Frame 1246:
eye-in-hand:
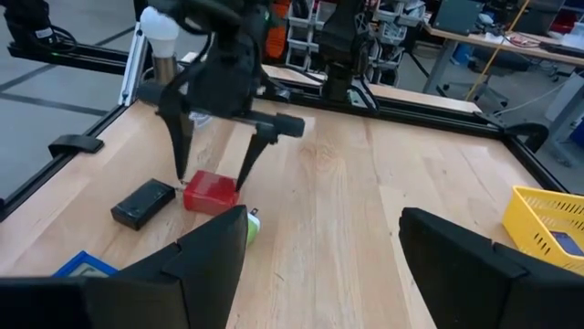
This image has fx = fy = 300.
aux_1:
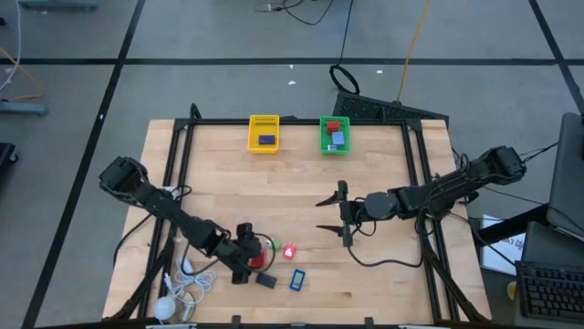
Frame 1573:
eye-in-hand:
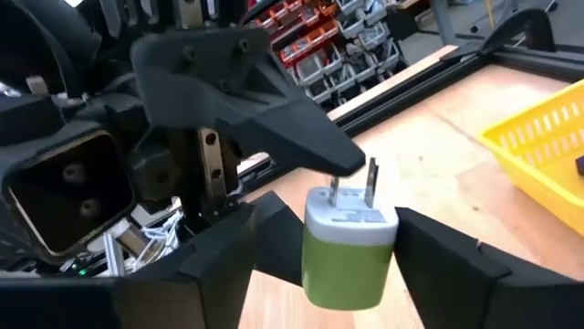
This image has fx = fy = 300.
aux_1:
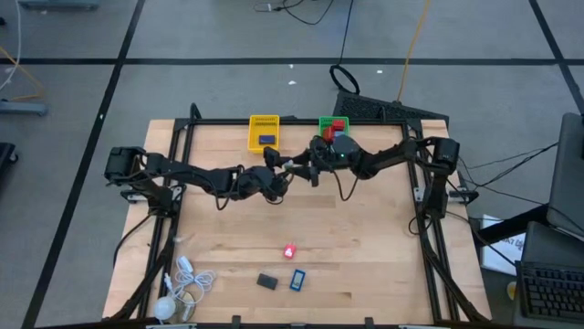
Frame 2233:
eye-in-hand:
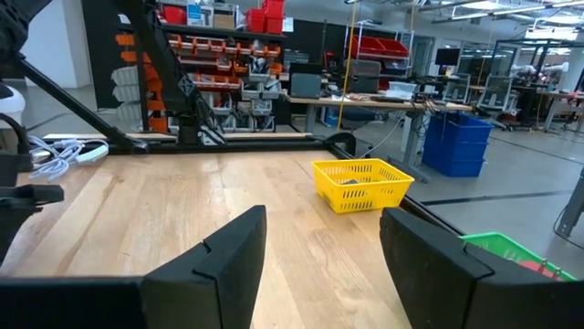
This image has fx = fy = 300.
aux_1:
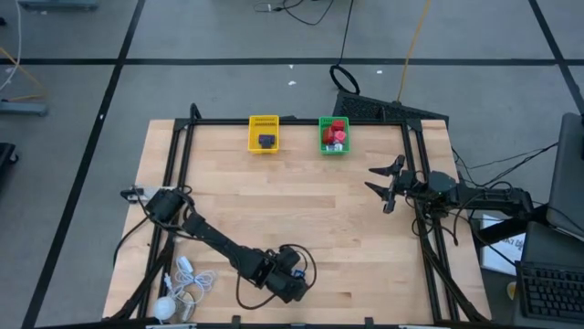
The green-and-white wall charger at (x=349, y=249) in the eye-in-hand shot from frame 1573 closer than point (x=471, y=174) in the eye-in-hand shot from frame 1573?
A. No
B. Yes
B
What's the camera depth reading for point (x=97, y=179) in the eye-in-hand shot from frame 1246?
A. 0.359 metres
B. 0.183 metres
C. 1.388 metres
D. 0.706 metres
A
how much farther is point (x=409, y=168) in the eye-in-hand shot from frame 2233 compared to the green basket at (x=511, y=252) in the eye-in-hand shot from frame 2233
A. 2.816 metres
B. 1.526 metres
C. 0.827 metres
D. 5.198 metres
A
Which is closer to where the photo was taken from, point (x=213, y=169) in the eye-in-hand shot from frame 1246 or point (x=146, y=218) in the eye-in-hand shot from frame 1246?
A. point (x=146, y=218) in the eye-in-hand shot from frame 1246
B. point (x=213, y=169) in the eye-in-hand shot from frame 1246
A
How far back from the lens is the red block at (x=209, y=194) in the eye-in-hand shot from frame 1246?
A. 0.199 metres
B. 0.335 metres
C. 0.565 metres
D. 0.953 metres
B
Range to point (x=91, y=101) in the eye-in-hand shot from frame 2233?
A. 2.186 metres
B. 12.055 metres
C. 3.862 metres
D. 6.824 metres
C
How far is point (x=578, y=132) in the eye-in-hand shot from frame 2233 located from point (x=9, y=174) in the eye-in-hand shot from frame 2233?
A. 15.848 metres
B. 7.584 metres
B
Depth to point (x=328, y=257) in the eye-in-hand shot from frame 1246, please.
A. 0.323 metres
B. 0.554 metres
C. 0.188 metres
A
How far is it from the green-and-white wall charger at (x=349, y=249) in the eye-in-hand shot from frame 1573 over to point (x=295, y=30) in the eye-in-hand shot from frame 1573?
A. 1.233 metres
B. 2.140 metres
B
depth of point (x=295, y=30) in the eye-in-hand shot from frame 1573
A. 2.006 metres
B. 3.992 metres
A
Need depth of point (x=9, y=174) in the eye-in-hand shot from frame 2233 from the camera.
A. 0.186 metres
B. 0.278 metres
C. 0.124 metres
B
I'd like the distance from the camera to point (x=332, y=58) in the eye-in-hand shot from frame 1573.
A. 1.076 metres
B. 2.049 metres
B
